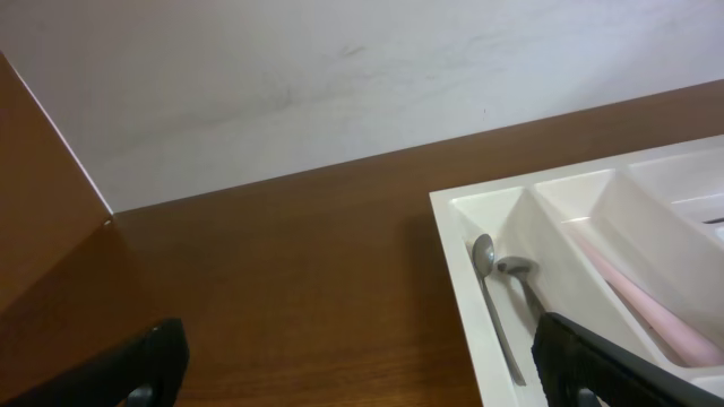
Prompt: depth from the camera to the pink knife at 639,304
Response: About 26.2 centimetres

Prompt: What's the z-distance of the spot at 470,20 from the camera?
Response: About 52.3 centimetres

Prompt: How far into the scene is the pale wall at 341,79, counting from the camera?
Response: About 56.7 centimetres

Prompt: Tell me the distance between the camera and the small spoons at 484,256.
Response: About 32.5 centimetres

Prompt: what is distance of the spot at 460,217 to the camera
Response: About 36.1 centimetres

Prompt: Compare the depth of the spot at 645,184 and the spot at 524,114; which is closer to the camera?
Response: The spot at 645,184

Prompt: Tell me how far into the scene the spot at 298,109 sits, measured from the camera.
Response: About 59.2 centimetres

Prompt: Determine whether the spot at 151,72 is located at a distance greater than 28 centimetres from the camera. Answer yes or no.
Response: Yes

